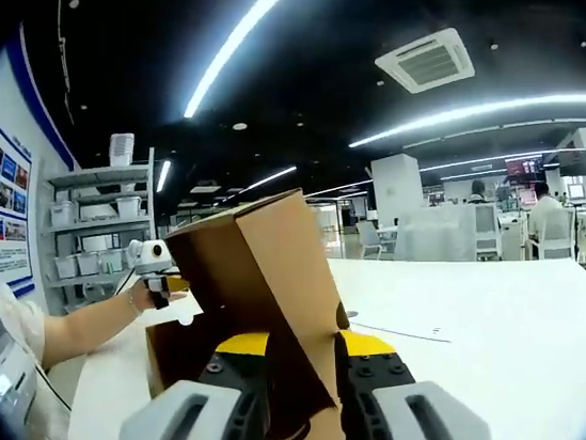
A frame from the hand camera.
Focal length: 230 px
What is the depth value of the spot at pixel (311, 77) (m)? Leave out the unit.
Answer:
2.30
What is the depth value of the spot at pixel (351, 144) (m)? Leave out the unit.
Answer:
4.34
What is the depth value of the spot at pixel (314, 84) (m)? Leave out the unit.
Answer:
2.45
What is the depth value of the spot at pixel (411, 226) (m)? Leave out the unit.
Answer:
1.08
What is the depth value of the spot at pixel (205, 381) (m)? Leave out the unit.
Answer:
0.06
What is the depth value of the spot at pixel (322, 178) (m)? Leave out the unit.
Answer:
5.39
camera to the spot at pixel (396, 101) distance pls
[m] Leave out the unit.
Answer:
2.72
